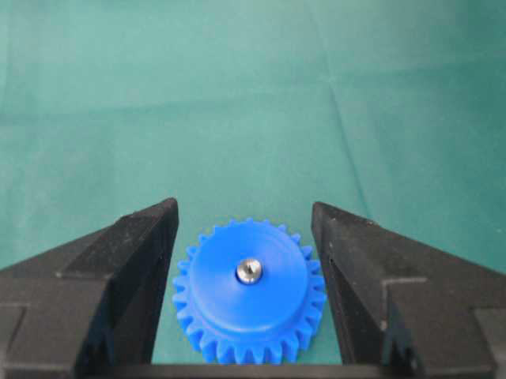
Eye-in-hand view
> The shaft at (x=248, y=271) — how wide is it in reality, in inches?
0.5 in.
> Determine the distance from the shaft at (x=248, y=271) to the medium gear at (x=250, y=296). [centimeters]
1.2 cm.
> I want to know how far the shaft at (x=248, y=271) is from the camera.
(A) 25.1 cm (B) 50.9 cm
(A)
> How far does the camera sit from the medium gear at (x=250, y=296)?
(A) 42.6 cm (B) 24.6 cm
(B)
